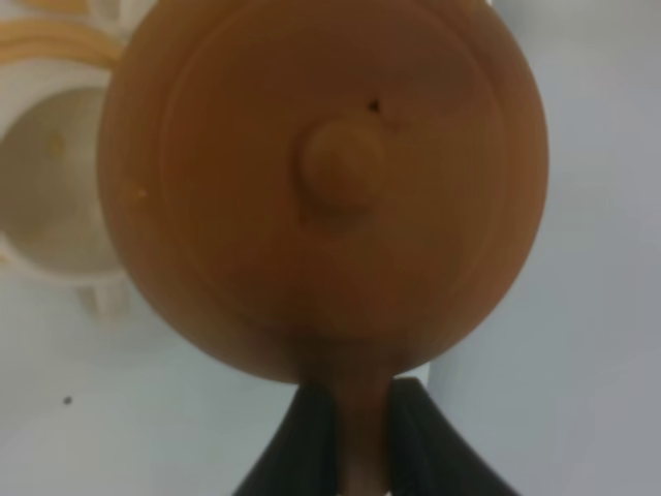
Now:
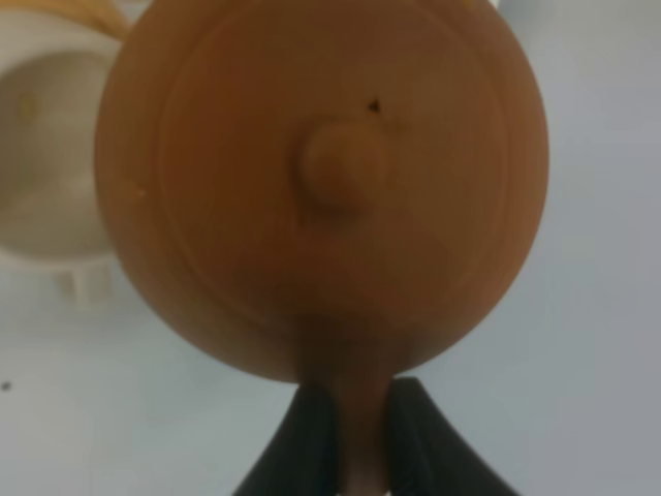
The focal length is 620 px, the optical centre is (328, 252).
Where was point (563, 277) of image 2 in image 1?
[588, 259]
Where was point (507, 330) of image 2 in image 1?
[539, 317]
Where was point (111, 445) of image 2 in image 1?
[166, 451]
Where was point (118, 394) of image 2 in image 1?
[168, 402]
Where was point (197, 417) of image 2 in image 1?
[245, 422]
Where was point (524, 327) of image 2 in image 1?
[555, 312]
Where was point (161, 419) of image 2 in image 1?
[211, 424]
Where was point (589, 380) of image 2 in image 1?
[626, 359]
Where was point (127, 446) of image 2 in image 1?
[181, 452]
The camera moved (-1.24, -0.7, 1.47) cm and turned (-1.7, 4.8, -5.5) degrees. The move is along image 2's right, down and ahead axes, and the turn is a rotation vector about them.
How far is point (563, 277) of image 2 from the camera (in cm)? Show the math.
Same point in image 1: (588, 259)
Lens distortion: small
Corrected for the turn = (588, 259) rotated by (1.7, -4.8, 5.5) degrees = (528, 262)
Disparity in x = 528 − 563 = -35 px
Pixels from centre = 528 − 328 = 200 px
Depth = (focal length × move right − pixels from centre × move ahead) / disparity = (620 × (-1.24) − 200 × 1.47) / (-35) = (-768.8 − 294) / (-35) = -1062.8 / (-35) = 30.4 cm
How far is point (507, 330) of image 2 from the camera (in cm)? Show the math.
Same point in image 1: (539, 317)
Lens distortion: small
Corrected for the turn = (539, 317) rotated by (1.7, -4.8, 5.5) degrees = (476, 314)
Disparity in x = 476 − 507 = -31 px
Pixels from centre = 476 − 328 = 148 px
Depth = (focal length × move right − pixels from centre × move ahead) / disparity = (620 × (-1.24) − 148 × 1.47) / (-31) = (-768.8 − 217.56) / (-31) = -986.36 / (-31) = 31.8 cm
